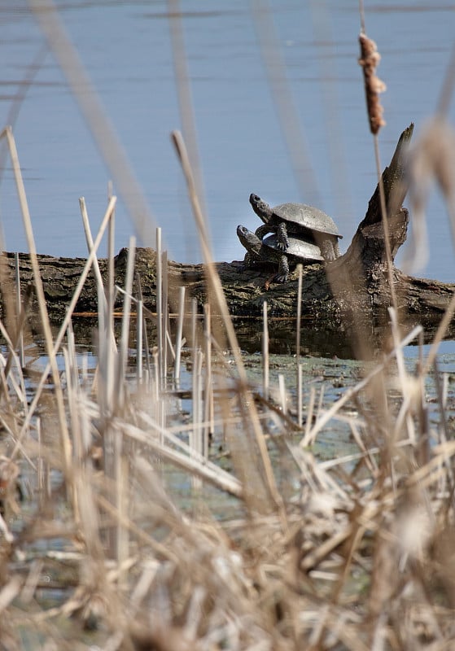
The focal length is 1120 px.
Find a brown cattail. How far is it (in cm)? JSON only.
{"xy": [372, 82], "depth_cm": 172.3}
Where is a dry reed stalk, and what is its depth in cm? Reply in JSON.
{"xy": [234, 346], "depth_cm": 190.7}
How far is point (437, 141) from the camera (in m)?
1.602
